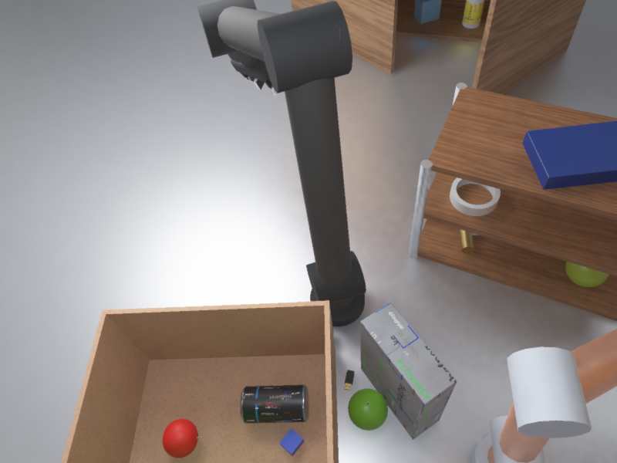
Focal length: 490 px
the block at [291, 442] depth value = 89.9 cm
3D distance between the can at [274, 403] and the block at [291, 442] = 7.7 cm
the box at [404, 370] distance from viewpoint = 75.8 cm
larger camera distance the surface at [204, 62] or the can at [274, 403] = The surface at [204, 62]
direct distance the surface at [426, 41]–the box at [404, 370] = 120.1 cm
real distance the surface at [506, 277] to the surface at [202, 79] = 110.0 cm
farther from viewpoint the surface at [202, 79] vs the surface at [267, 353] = The surface at [202, 79]
